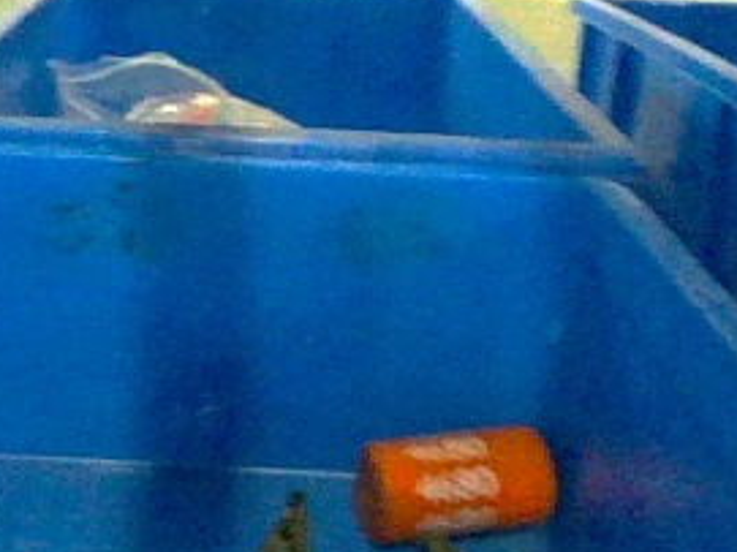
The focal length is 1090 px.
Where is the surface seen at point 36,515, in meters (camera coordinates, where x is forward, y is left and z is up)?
(0.473, 0.149, -0.108)

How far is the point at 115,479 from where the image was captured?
1.645 feet

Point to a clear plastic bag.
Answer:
(161,96)

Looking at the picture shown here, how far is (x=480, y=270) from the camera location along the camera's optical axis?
0.495 metres

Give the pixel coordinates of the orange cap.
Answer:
(458,485)

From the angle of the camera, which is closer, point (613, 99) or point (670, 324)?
point (670, 324)

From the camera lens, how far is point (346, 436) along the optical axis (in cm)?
52.1

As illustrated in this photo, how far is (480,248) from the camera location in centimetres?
49.1

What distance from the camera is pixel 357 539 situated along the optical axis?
19.17 inches

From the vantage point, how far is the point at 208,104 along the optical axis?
2.241 ft

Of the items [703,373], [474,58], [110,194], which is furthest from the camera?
[474,58]

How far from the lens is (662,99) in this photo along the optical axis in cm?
76.9

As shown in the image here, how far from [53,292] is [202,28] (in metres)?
0.480

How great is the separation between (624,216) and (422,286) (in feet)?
0.308

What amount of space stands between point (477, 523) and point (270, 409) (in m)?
0.108

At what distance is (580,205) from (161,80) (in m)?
0.333

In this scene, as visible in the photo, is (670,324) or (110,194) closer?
(670,324)

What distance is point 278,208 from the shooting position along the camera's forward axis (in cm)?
47.8

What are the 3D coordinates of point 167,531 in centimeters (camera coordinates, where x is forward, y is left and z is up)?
(47.6, 9.0, -11.4)
